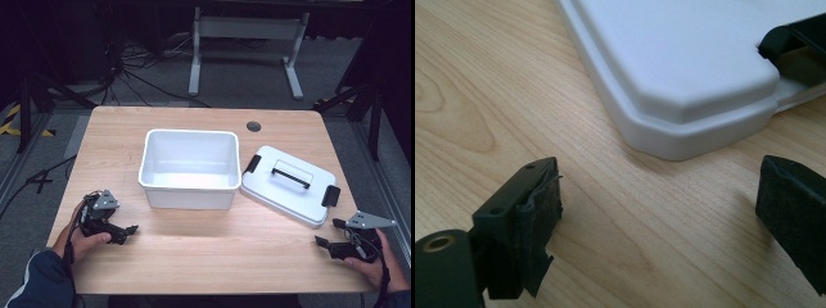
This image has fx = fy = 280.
Next: depth of pixel 576,85 minus depth of pixel 574,214. (in centimetres) No need to be exact. Answer in JSON.
Answer:
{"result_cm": 3}
Give me the depth of pixel 767,105. (in centimetres) No need to be exact. Answer in JSON.
Answer:
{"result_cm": 11}
Looking at this photo, what's the depth of pixel 817,99? (in centimetres) No need to be exact. Answer in JSON.
Answer:
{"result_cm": 13}
Depth estimate for pixel 447,202, please. (in centimetres) No need to be exact. Answer in JSON.
Answer:
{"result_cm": 11}
what is distance of pixel 567,160 to the camera
(in centimetres) No need to be exact. Answer in JSON.
Answer:
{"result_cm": 12}
